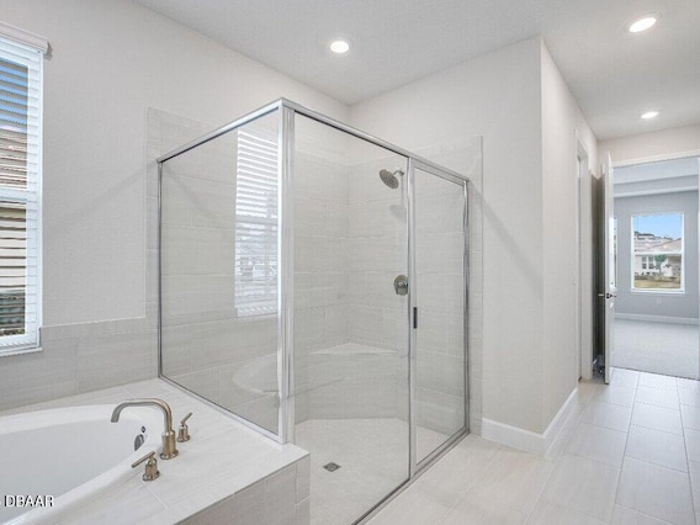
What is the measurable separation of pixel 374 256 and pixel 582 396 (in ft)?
8.58

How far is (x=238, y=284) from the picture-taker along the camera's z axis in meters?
1.85

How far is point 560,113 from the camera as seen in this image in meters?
2.77

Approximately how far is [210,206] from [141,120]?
2.08 feet

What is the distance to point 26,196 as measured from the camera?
174 centimetres

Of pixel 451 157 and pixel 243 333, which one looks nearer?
pixel 243 333

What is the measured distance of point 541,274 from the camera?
2.34 metres

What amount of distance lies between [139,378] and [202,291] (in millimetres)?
594

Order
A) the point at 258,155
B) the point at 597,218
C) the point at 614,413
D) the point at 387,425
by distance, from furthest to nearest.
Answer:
the point at 597,218 → the point at 614,413 → the point at 387,425 → the point at 258,155

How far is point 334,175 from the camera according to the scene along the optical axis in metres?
1.98

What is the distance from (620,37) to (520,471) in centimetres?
270

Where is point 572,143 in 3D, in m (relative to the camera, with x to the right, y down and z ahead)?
(1.84, -0.99, 3.14)

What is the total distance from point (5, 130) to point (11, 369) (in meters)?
1.07

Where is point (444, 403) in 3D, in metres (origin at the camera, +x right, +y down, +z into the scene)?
(0.61, 0.91, 2.43)

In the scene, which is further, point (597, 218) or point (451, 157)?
point (597, 218)

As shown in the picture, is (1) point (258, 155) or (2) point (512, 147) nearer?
(1) point (258, 155)

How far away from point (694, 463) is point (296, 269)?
2.59 m

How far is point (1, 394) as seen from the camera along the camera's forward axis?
164 cm

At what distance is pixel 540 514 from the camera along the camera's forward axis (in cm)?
176

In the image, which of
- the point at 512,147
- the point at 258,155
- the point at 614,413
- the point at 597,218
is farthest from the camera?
the point at 597,218

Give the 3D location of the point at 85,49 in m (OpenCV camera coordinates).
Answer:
(-1.31, -1.06, 1.87)

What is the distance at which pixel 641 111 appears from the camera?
3.49 m

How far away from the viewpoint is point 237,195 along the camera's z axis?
6.19 ft
